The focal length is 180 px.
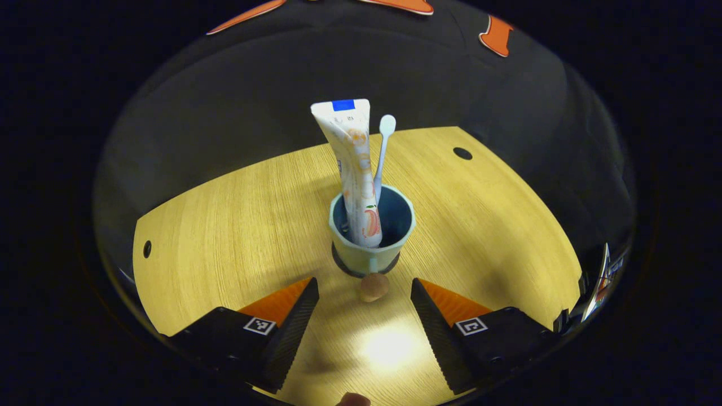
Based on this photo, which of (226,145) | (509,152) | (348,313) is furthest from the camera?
(509,152)

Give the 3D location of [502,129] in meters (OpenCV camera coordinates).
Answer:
(0.460, -0.283, 0.394)

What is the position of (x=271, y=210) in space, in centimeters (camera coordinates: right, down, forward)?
(-14.7, 0.7, 27.5)

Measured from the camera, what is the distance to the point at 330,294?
0.658 feet

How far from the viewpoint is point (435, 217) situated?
0.282m

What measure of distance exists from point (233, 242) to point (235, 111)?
0.258 meters

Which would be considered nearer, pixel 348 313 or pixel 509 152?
pixel 348 313

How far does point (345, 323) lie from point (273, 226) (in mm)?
190

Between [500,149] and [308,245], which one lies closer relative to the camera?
[308,245]

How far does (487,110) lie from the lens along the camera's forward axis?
0.367 metres

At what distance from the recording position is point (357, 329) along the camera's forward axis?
173mm

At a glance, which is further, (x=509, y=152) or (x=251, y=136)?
(x=509, y=152)

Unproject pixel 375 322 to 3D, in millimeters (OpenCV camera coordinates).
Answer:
(20, 162, 180)

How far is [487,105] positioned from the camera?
356mm

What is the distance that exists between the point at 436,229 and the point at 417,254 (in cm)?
6.1

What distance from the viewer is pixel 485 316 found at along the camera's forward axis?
0.063m

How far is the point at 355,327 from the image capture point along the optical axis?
175mm

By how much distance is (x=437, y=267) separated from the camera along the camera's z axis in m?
0.229

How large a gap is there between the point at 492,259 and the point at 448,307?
0.221 metres

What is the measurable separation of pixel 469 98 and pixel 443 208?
406 mm

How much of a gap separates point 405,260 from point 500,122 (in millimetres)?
560

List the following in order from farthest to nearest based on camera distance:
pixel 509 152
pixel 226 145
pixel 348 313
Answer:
pixel 509 152 > pixel 226 145 > pixel 348 313

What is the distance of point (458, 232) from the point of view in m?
0.266
